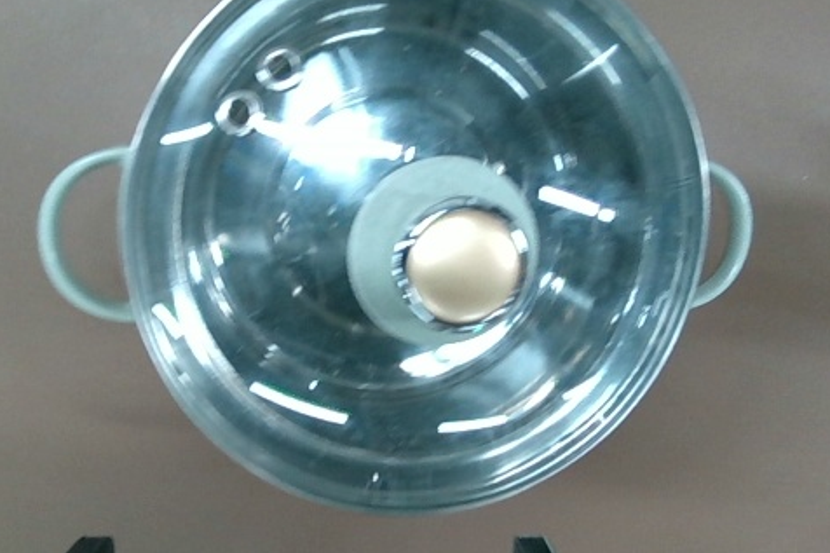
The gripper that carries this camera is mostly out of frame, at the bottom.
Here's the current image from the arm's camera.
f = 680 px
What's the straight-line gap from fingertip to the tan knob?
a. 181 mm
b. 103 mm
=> b.
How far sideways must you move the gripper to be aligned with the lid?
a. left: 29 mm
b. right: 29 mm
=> b.
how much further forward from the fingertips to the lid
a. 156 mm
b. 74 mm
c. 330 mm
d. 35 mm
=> b.
